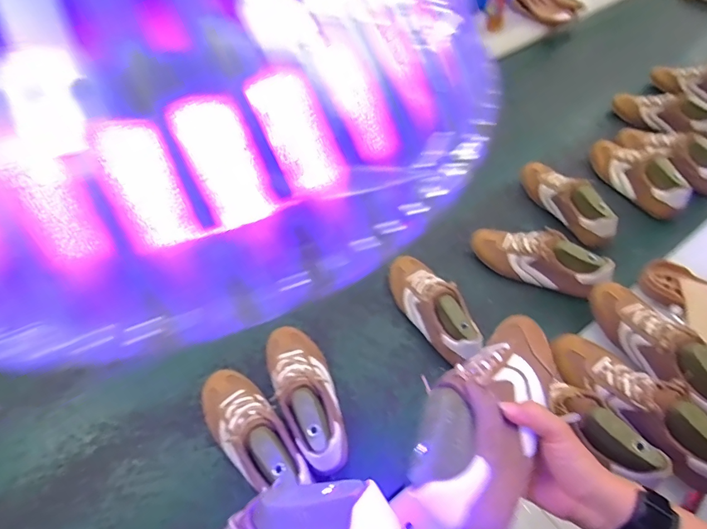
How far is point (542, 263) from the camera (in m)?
0.809
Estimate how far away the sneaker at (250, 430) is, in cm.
64.6
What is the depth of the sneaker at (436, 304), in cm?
79.3
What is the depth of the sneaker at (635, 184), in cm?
99.0
